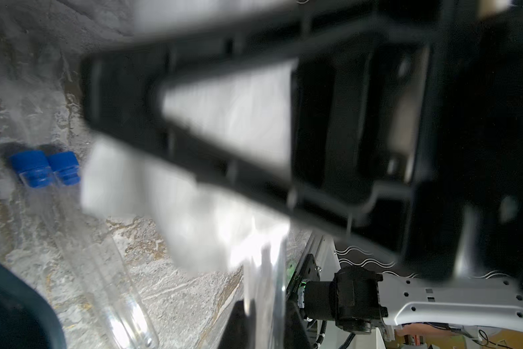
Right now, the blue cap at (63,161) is 6.5 inches from the gripper tips.
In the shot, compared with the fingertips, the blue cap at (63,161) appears higher.
